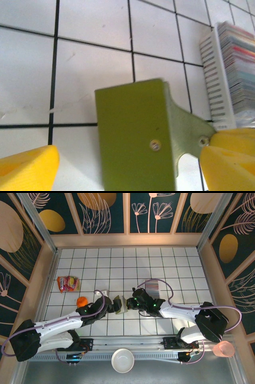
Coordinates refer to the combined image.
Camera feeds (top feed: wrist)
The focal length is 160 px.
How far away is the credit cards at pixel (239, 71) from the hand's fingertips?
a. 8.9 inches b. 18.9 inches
a. 8.9 inches
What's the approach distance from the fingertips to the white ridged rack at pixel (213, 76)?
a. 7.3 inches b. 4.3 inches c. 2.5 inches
a. 7.3 inches
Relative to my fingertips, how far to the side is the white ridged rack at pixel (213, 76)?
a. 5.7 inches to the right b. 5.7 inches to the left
a. 5.7 inches to the right
